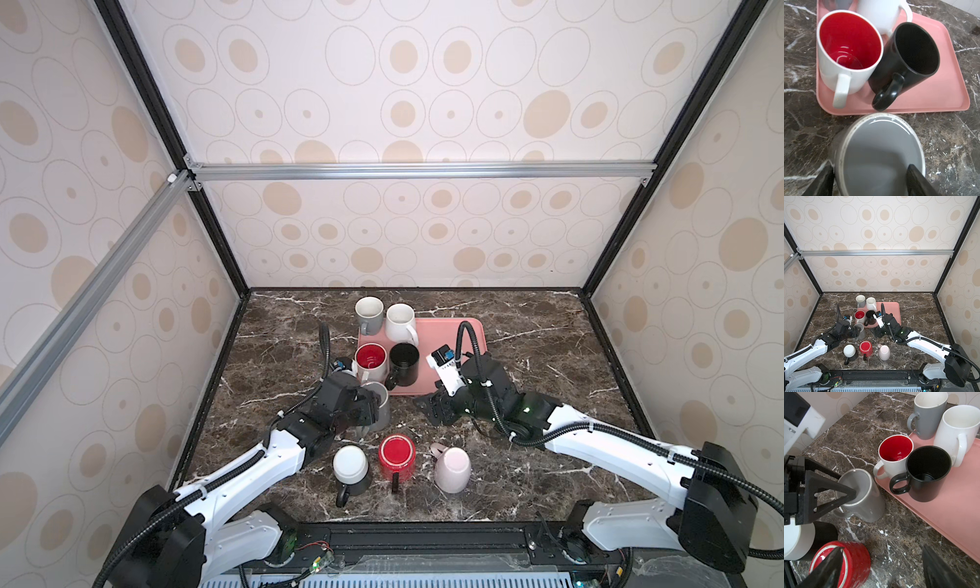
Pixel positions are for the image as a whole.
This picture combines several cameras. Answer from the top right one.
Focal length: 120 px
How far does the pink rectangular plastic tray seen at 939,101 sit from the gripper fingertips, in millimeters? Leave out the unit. 269
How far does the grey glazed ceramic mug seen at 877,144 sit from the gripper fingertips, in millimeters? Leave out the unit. 23
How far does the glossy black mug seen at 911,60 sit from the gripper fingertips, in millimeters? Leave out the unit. 196
